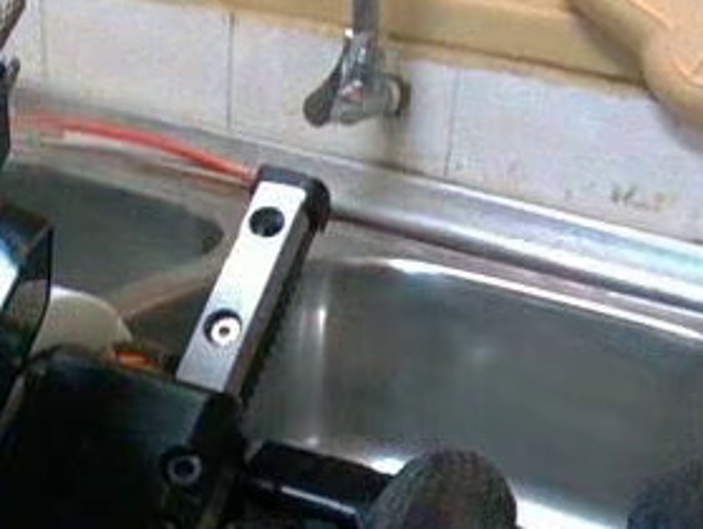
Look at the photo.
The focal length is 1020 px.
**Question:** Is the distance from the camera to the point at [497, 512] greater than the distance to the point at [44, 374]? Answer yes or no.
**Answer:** No

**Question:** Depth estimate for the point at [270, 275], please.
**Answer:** About 7 inches

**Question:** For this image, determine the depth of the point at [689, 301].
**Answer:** About 24 inches

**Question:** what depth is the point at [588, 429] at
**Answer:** About 23 inches

